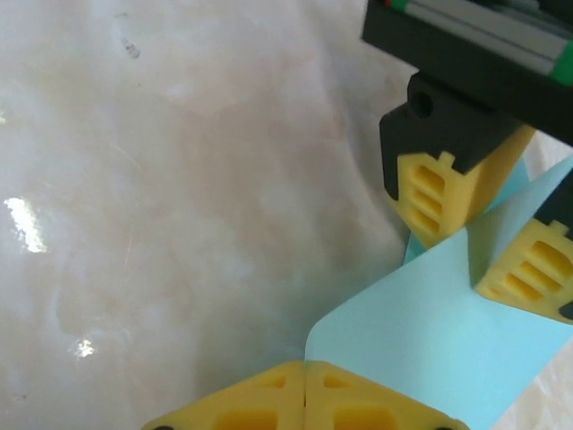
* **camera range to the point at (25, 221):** 0.10 metres
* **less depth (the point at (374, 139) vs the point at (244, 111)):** the point at (244, 111)
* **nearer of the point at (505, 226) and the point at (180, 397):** the point at (180, 397)
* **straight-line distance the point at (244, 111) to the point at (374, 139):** 0.06 metres
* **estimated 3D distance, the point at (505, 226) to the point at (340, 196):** 0.06 metres
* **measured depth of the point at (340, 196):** 0.15 metres
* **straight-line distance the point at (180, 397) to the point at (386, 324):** 0.07 metres
